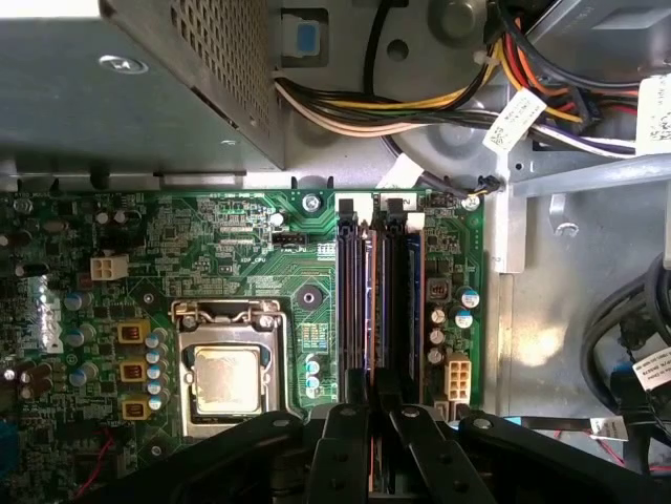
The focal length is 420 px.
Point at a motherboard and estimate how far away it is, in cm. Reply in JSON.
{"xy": [169, 315], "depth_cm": 19.2}
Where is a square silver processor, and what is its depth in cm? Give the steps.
Location: (226, 372)
Endpoints: (227, 345), (227, 414)
Apparent size = 414 - 345 = 69 px
True size ≈ 3.3 cm
Depth = focal length × true size / apparent size = 420 × 3.3 / 69 = 20.1 cm
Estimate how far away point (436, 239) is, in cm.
18.9
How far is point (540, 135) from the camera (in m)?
0.17
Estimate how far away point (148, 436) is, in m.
0.20
